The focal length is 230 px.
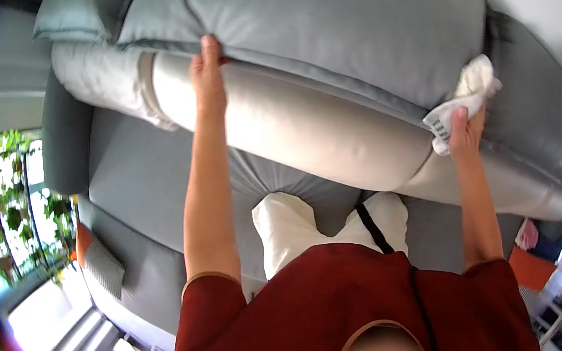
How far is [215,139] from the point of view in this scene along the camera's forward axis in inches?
12.71

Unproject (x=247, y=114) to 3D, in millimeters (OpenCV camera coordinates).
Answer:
(-66, -116, 432)

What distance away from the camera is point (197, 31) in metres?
0.259

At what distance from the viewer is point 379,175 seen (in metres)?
0.479

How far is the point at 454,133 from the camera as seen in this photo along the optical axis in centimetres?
24.0

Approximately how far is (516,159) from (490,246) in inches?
7.79

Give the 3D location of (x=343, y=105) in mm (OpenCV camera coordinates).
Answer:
(105, -119, 366)

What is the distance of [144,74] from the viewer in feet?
1.357

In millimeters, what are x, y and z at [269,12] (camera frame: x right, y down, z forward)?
(-20, -184, 215)

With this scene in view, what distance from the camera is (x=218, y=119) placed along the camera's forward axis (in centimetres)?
32.4

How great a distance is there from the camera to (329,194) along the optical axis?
748 mm

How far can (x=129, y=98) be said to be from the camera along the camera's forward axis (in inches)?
18.52

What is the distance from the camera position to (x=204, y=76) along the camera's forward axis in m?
0.293

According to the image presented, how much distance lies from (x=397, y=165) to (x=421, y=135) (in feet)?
0.297

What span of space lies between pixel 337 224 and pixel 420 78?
2.074 ft

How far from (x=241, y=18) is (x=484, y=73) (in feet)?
1.016

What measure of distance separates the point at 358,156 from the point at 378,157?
41 mm
